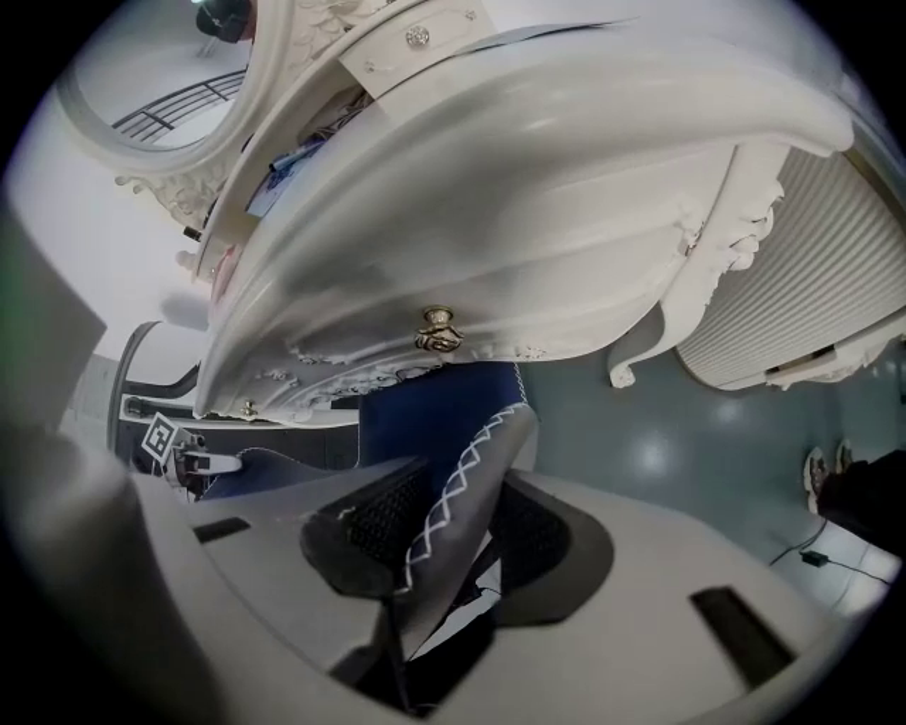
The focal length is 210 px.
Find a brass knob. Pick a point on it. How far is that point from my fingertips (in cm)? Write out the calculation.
Where the fingertips would meet: pixel (444, 462), depth: about 10.7 cm
Brass knob: pixel (439, 339), depth: about 13.0 cm
Ahead = object depth - fingertip depth = 13.0 - 10.7 = 2.3 cm
Right of the fingertips: about -0.4 cm
Down from the fingertips: about -6.7 cm
Straight-line distance = sqrt(ahead^2 + right^2 + down^2) = sqrt(2.3^2 + (-0.4)^2 + (-6.7)^2) = 7.1 cm
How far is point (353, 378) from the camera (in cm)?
27.4
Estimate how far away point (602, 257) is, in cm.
8.4
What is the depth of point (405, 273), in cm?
9.3
